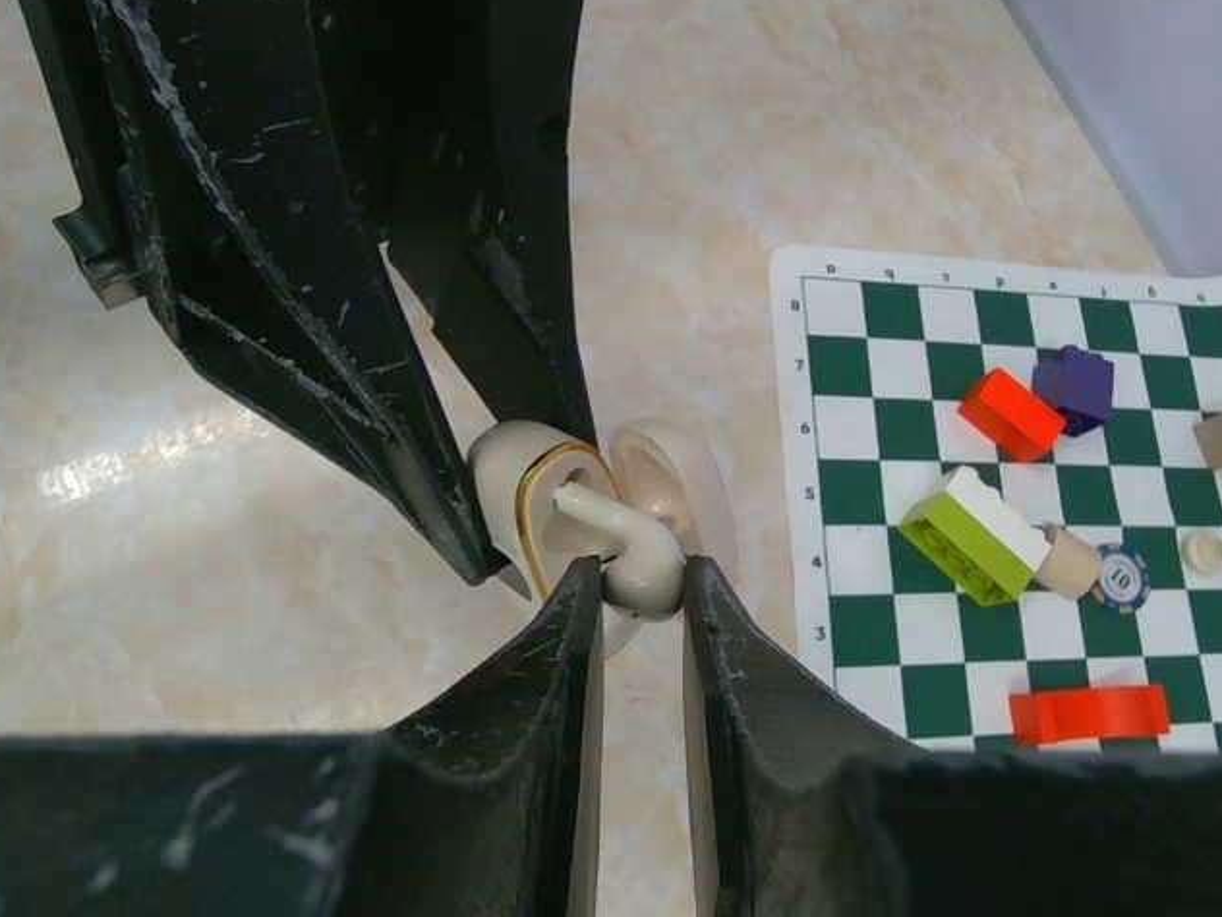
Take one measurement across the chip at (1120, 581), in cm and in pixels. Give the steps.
Actual size ~ 3.9 cm
Opposite edges: (1120, 544), (1120, 612)
Size in the image = 612 - 544 = 68 px
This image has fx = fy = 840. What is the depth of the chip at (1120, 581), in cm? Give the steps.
Distance = focal length * actual size / size in the image = 840 * 3.9 / 68 = 48.2 cm
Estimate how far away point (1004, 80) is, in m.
0.569
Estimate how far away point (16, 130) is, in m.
0.423
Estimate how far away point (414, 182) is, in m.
0.169
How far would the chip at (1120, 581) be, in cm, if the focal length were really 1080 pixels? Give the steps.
Distance = focal length * actual size / size in the image = 1080 * 3.9 / 68 = 61.9 cm
